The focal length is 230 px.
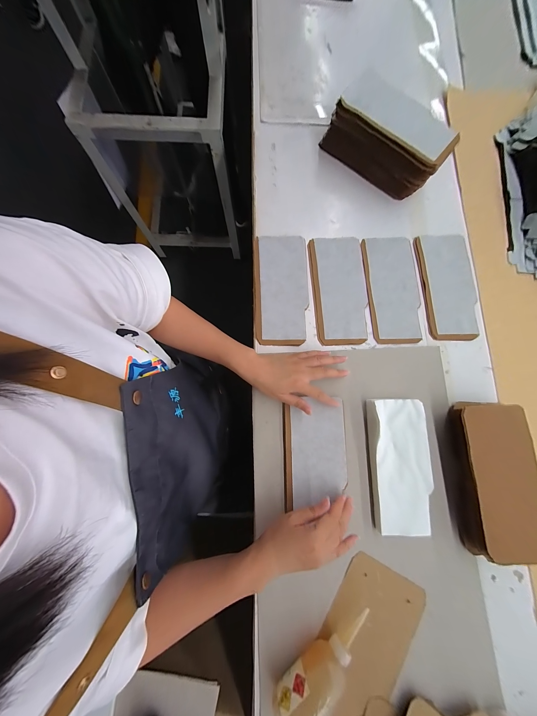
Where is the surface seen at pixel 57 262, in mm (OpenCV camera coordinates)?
(-176, -80, 189)

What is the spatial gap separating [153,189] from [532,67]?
1317mm

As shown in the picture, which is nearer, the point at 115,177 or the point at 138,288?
the point at 138,288

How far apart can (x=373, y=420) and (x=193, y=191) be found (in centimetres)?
126.8

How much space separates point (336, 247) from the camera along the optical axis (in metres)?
0.47

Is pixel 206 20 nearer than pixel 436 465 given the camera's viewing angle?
No

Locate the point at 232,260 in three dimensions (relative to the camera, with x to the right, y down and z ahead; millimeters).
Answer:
(-188, -507, 1175)

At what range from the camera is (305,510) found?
33.7 centimetres

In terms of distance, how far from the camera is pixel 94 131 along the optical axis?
2.061 feet

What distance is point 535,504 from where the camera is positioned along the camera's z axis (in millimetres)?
352

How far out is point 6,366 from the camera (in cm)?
15.1

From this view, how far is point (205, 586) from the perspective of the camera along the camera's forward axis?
31.1 centimetres

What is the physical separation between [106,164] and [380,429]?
1.07 m

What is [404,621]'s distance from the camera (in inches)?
13.80

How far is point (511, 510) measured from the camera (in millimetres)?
347

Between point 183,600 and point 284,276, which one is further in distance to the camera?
point 284,276

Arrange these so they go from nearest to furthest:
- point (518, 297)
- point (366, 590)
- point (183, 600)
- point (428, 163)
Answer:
point (183, 600) → point (366, 590) → point (428, 163) → point (518, 297)

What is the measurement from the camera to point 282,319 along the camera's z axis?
435 millimetres

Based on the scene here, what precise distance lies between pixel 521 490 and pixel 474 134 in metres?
0.75

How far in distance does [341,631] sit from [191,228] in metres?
1.45

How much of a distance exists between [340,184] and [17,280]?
586 mm

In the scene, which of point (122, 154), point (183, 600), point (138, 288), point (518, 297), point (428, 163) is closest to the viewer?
point (138, 288)

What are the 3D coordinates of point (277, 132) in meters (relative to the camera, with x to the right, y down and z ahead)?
(0.019, -0.506, 0.509)
